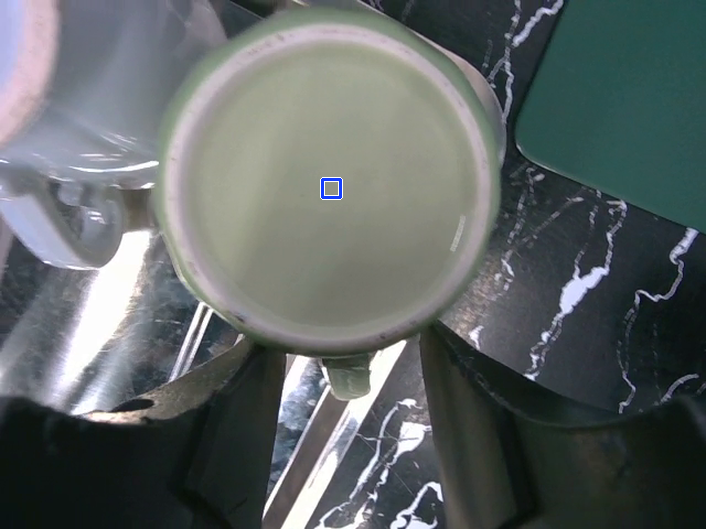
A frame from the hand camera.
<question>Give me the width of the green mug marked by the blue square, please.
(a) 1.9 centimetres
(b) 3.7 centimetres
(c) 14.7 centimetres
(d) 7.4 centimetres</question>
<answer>d</answer>
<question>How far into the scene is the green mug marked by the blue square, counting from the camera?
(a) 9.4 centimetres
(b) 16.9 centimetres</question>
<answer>a</answer>
